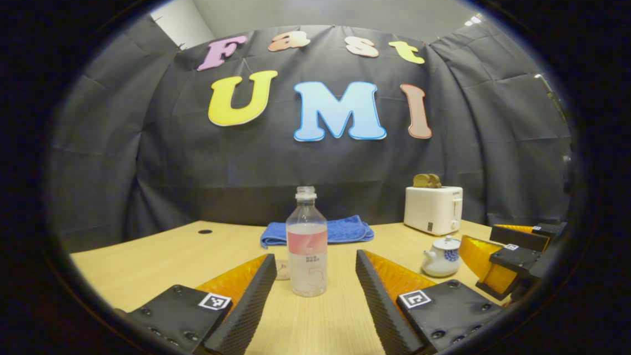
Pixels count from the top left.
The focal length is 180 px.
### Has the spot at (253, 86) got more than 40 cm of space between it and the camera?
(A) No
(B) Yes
(B) Yes

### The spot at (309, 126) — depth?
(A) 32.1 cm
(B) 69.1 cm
(B) 69.1 cm

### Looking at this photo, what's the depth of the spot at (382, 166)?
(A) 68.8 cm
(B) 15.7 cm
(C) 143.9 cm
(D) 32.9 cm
(A) 68.8 cm

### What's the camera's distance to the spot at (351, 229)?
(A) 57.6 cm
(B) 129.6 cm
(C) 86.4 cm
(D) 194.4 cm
(A) 57.6 cm

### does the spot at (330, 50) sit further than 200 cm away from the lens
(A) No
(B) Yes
(A) No

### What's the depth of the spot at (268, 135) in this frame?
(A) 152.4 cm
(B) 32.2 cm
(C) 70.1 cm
(C) 70.1 cm

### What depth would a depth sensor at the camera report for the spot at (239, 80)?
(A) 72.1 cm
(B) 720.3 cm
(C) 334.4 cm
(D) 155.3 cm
(A) 72.1 cm

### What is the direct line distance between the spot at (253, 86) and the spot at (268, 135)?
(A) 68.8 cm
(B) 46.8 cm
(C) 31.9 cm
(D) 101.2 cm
(C) 31.9 cm

